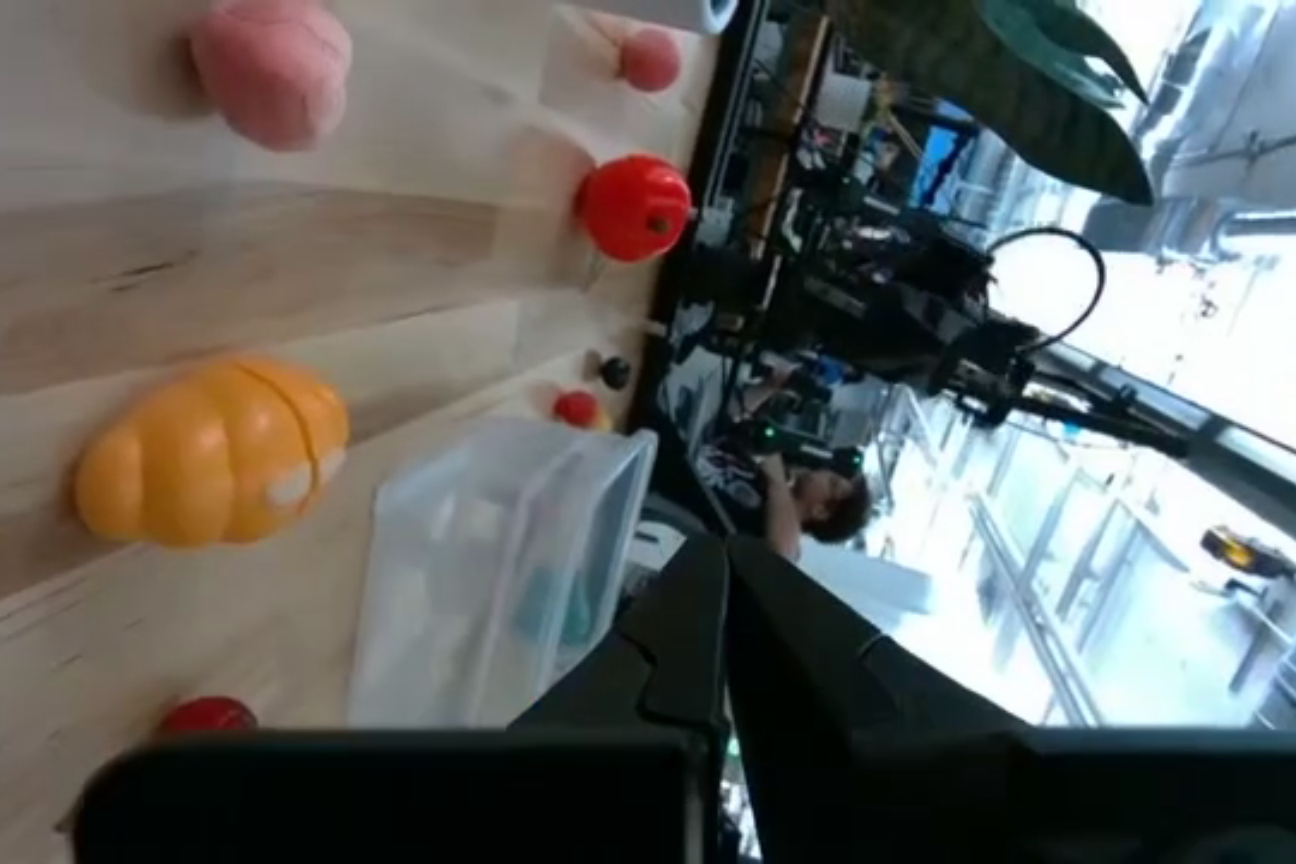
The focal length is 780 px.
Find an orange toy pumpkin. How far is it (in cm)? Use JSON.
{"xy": [210, 466], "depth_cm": 17.1}
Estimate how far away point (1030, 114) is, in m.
0.241
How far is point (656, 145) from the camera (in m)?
0.550
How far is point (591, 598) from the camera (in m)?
0.394
